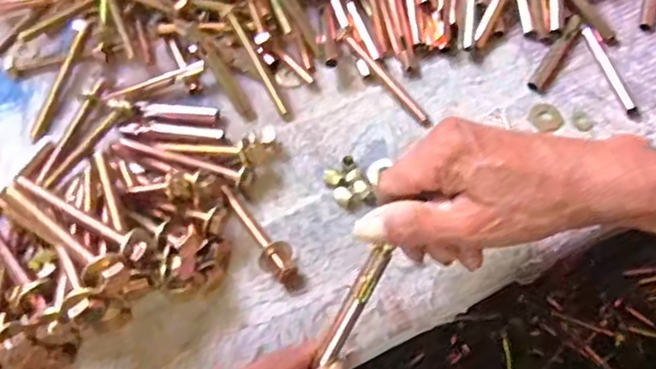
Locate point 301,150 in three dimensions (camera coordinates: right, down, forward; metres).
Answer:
(-0.020, -0.027, 0.470)

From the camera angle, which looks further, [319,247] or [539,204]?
[319,247]

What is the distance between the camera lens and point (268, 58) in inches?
19.75

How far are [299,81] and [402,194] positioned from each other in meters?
0.214

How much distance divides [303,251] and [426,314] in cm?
9.8

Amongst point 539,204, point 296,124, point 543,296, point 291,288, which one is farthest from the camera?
point 543,296

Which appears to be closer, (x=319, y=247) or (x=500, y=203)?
(x=500, y=203)

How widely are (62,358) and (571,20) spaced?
18.11 inches

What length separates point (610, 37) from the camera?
470 mm

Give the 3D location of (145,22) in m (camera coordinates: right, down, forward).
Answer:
(-0.158, -0.142, 0.529)

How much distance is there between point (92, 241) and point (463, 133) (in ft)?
0.802

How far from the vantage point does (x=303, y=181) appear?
0.456m

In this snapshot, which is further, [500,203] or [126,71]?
[126,71]

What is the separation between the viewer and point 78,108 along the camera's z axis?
1.656ft

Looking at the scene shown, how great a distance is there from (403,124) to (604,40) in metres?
0.187

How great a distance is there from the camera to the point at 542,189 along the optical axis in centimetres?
28.6

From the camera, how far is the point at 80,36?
1.707 feet

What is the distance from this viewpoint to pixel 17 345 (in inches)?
14.82

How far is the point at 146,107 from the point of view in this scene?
1.607 ft

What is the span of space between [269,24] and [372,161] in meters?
0.151

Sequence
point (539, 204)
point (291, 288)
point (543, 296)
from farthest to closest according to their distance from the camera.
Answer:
1. point (543, 296)
2. point (291, 288)
3. point (539, 204)

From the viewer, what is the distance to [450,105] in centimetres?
46.6

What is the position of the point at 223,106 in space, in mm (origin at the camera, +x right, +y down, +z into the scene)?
(-83, -64, 491)
